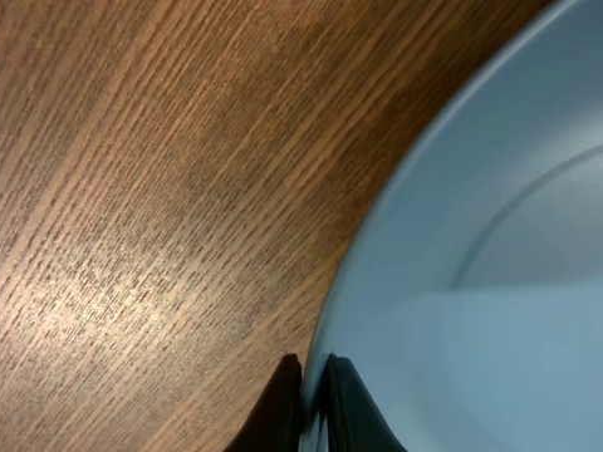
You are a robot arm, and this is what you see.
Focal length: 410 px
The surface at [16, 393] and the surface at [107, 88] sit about 10.7 cm from each other.
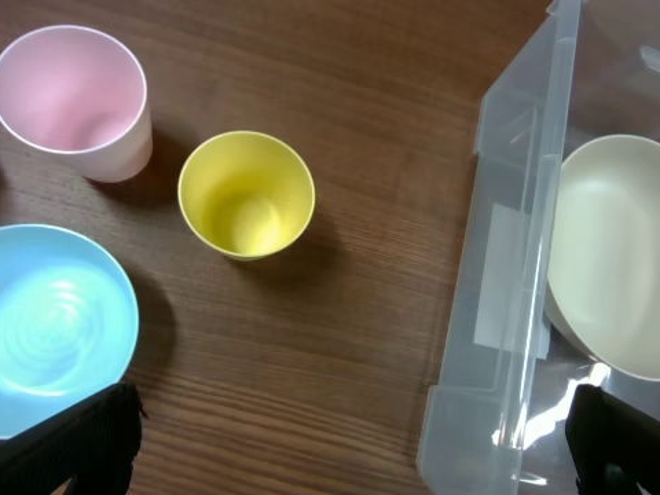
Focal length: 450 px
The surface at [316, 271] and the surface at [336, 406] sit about 10.1 cm from each other.
